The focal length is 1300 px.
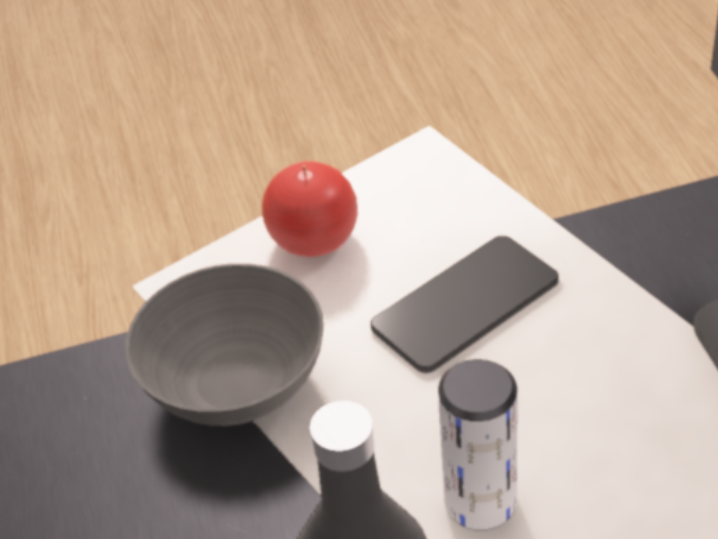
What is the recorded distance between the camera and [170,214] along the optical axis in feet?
7.17

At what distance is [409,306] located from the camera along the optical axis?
1.08 meters

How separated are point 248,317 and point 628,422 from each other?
12.56 inches

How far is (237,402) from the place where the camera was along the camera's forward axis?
1031 millimetres

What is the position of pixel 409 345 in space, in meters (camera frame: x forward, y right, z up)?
(1.053, 0.041, -0.062)

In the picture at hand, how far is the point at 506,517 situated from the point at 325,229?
11.91 inches

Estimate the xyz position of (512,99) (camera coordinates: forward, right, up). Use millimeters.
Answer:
(2331, 275, 304)

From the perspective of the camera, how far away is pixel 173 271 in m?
1.15

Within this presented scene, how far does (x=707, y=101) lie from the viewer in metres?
2.29

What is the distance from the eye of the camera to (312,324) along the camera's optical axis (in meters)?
1.03

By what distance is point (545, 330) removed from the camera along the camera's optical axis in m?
1.06

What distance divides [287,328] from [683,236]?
1.171ft

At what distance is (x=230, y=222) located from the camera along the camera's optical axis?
2.16 meters
